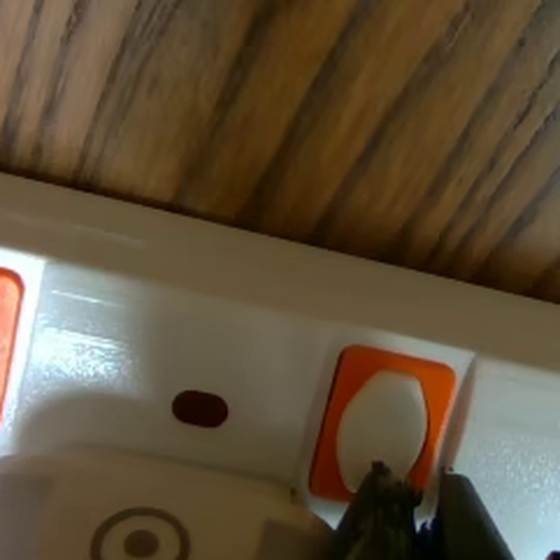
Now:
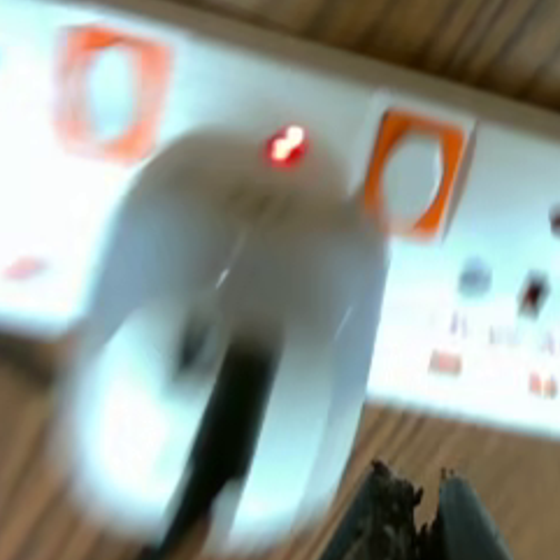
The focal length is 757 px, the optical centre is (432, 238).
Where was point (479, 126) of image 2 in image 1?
[478, 363]
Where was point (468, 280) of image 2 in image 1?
hidden
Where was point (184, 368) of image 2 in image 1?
out of view
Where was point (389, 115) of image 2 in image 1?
[348, 353]
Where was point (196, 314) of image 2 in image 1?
out of view
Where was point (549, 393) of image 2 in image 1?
out of view
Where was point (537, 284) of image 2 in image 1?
out of view
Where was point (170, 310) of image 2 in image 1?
out of view
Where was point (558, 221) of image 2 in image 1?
out of view
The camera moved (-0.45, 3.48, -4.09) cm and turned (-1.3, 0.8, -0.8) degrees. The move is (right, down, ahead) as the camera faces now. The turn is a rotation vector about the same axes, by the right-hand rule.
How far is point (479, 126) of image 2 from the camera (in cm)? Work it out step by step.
Match in image 1: (478, 363)
Lens distortion: small
Without the rotation = (478, 363) rotated by (1.3, -0.8, 0.8) degrees = (466, 346)
Disparity in y = 346 - 126 = 220 px
Pixels from centre = 346 - 238 = 108 px
Depth = (focal length · move down - pixels from centre · move ahead) / disparity = (757 · 3.48 - 108 · (-4.09)) / 220 = (2634.36 - (-441.72)) / 220 = 3076.08 / 220 = 14.0 cm
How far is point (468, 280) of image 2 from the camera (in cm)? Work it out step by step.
Match in image 1: hidden, so can't triangulate
Depth ≈ 15.1 cm
